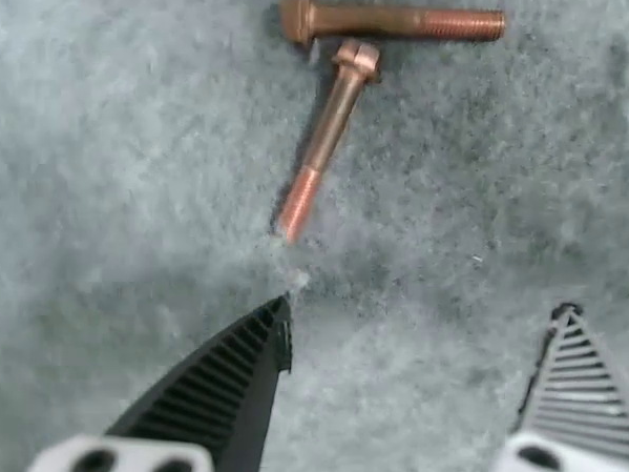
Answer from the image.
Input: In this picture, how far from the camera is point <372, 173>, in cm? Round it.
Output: Roughly 18 centimeters from the viewpoint.
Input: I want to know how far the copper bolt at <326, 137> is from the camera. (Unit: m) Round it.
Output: 0.17 meters, roughly.
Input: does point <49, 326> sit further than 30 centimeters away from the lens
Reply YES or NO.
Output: NO
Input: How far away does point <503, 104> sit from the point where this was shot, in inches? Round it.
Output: 6 inches from the camera.
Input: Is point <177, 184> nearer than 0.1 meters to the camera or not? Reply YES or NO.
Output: NO
